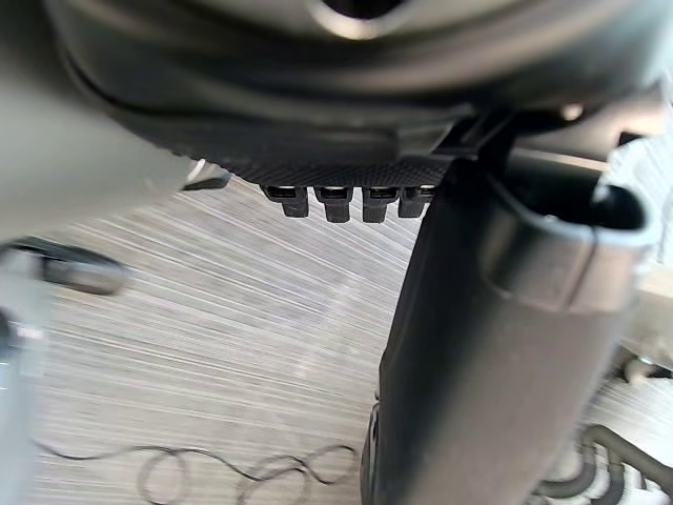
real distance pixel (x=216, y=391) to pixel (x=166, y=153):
70 centimeters
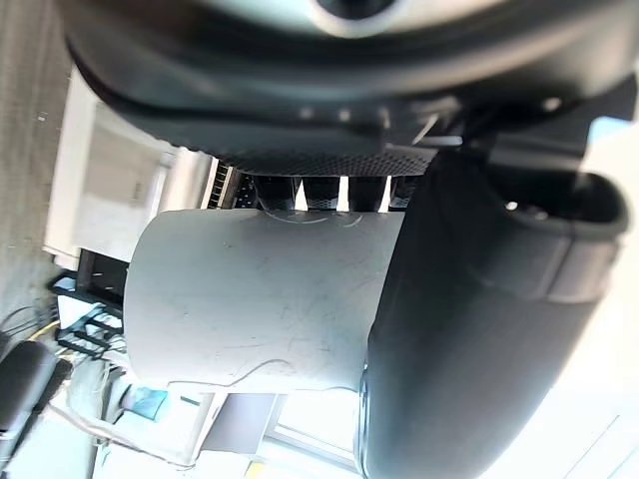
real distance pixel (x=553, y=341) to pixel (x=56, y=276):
147 centimeters
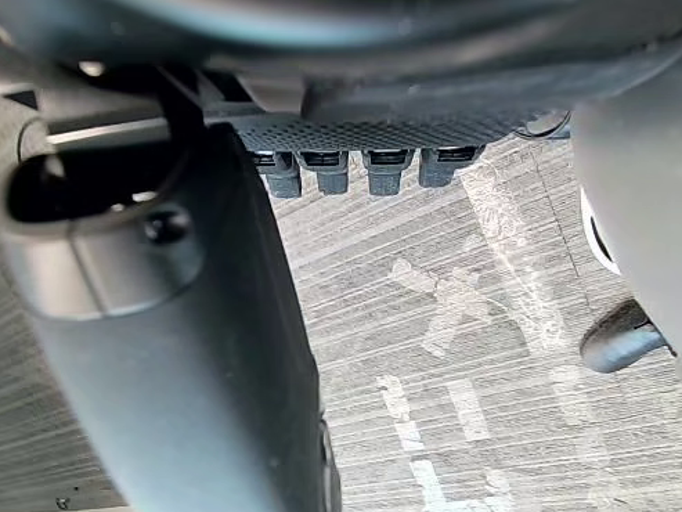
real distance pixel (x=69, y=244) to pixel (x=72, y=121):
2 centimeters
